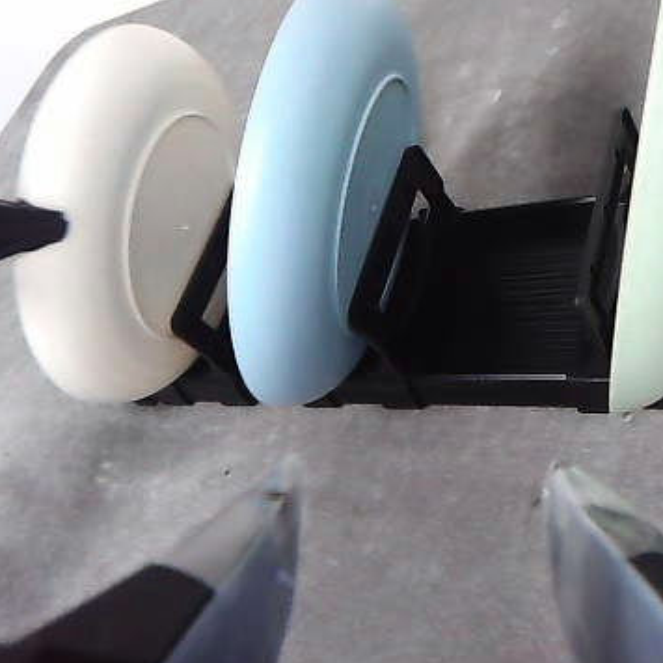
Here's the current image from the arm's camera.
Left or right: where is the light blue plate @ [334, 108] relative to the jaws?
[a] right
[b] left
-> b
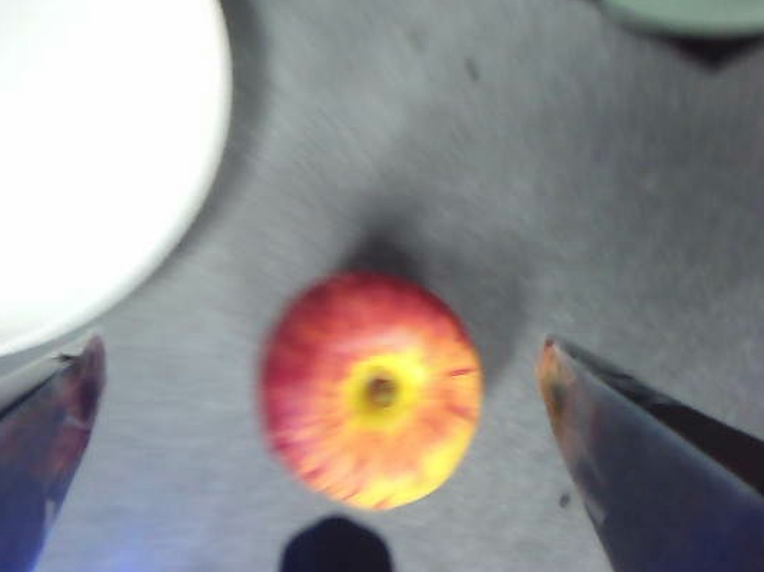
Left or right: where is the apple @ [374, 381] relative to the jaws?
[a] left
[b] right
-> b
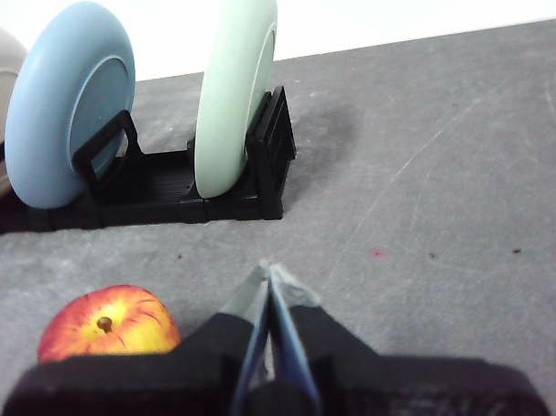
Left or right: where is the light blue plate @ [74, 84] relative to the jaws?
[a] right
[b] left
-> b
